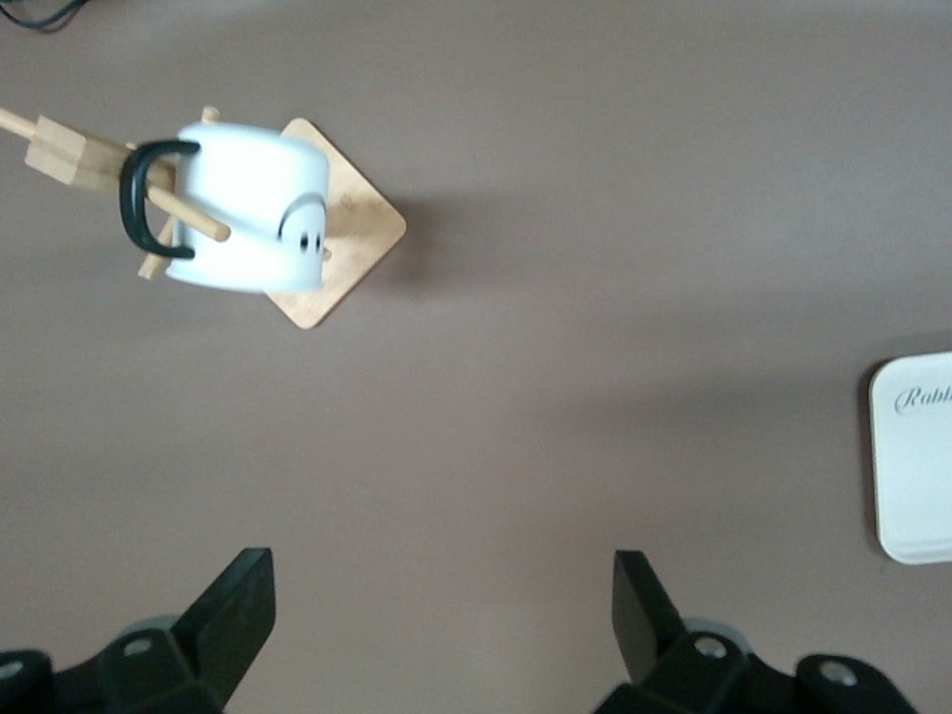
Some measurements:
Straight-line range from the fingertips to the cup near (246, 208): 246 millimeters.
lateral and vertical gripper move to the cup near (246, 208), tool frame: 121 millimeters left, 134 millimeters up.
